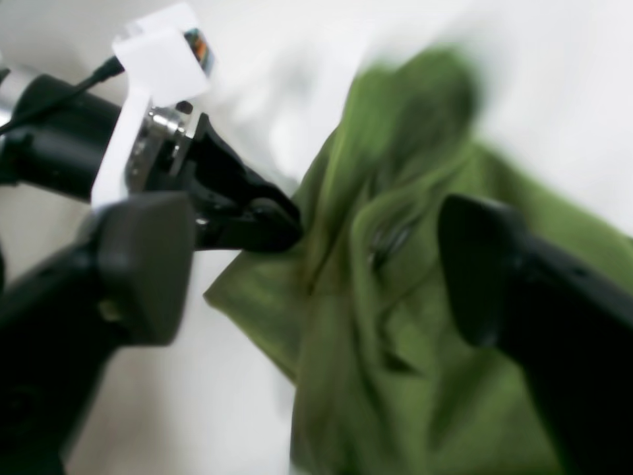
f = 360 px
The crumpled shirt at [390, 330] appears at a camera distance of 21.2 centimetres.
The scene depth at pixel [527, 146] is 23.1 centimetres.
From the viewpoint of this photo, pixel [113, 408] is 25.3 centimetres away.
Pixel [577, 114] sits 22.9 centimetres from the camera.
A string stretched from pixel [113, 408] to the crumpled shirt at [390, 330] would measure 20.4 centimetres.
